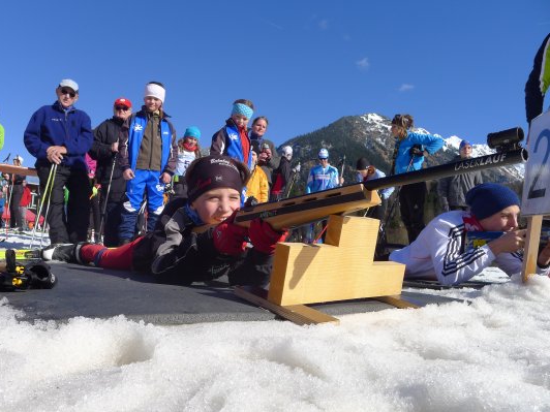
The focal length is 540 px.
I want to know how far the boy's knit hat at 215,175 is from the wooden shooting rest at 331,268.
0.5 metres
Tell me the distance between the camera and the boy's knit hat at 215,175.
1.6 metres
